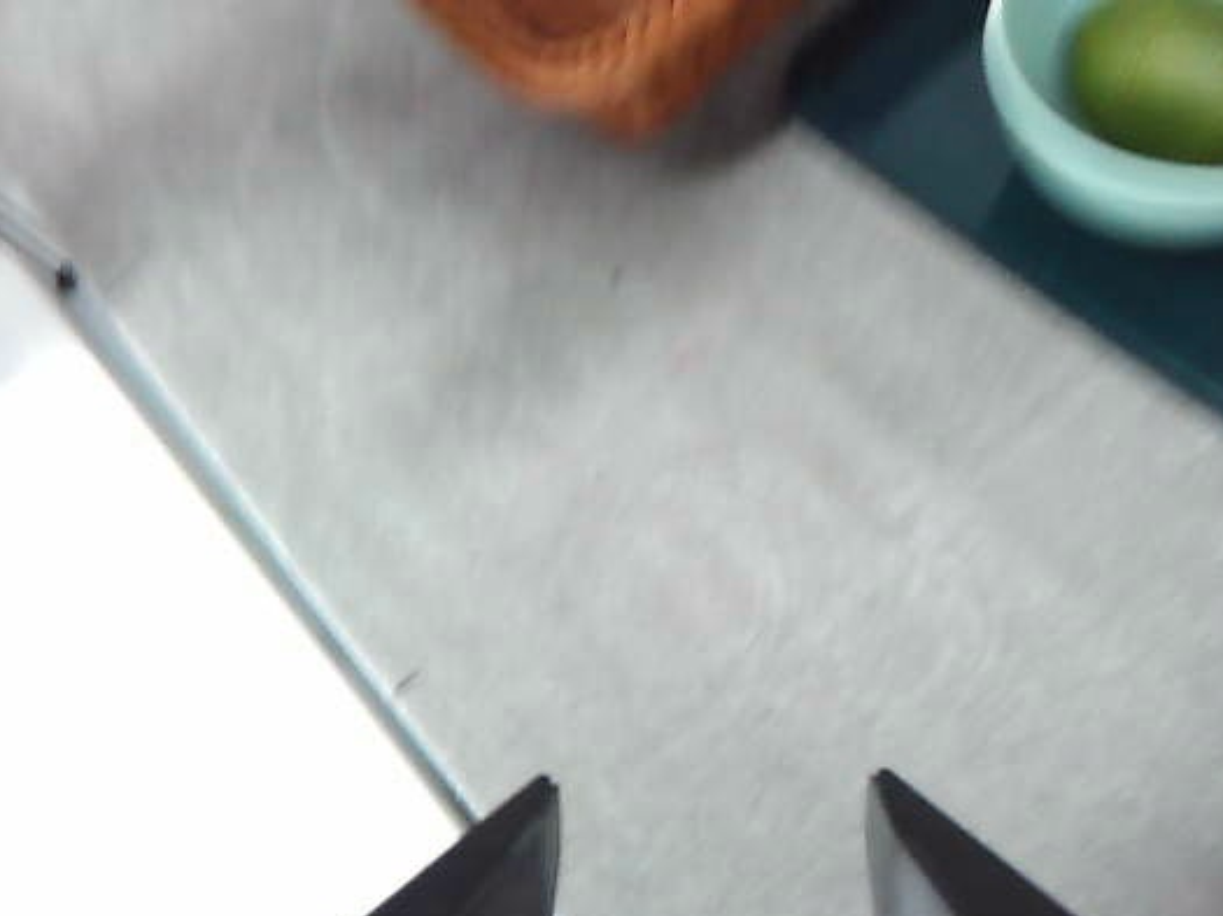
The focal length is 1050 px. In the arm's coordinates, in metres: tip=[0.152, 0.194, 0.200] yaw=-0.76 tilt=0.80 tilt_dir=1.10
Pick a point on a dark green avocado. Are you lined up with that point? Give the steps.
Dark green avocado: at (1207, 78)
Spot straight below the gripper: (889, 913)
Offset right in the picture ≈ 0.104 m
Offset up in the picture ≈ 0.212 m
Picture right, in the arm's axes = (cos(yaw), sin(yaw)) = (cos(-0.76), sin(-0.76)) = (0.725, -0.689)
Picture up, in the arm's axes = (-sin(yaw), cos(yaw)) = (0.689, 0.725)
Move = offset right × picture right + offset up × picture up = 0.104 × (0.725, -0.689) + 0.212 × (0.689, 0.725) = (0.221, 0.082) m
Goal = tip + move = (0.152, 0.194) + (0.221, 0.082) = (0.373, 0.276) m
Distance to move = √(0.221² + 0.082²) = 0.236 m
Lined up (within 0.02 m)? 0.236 ≥ 0.02, so no
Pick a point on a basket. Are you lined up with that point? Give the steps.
Basket: at (609, 47)
Spot straight below the gripper: (889, 913)
Offset right in the picture ≈ -0.063 m
Offset up in the picture ≈ 0.248 m
Picture right, in the arm's axes = (cos(yaw), sin(yaw)) = (cos(-0.76), sin(-0.76)) = (0.725, -0.689)
Picture up, in the arm's axes = (-sin(yaw), cos(yaw)) = (0.689, 0.725)
Move = offset right × picture right + offset up × picture up = -0.063 × (0.725, -0.689) + 0.248 × (0.689, 0.725) = (0.125, 0.223) m
Goal = tip + move = (0.152, 0.194) + (0.125, 0.223) = (0.277, 0.417) m
Distance to move = √(0.125² + 0.223²) = 0.256 m
Lined up (within 0.02 m)? 0.256 ≥ 0.02, so no
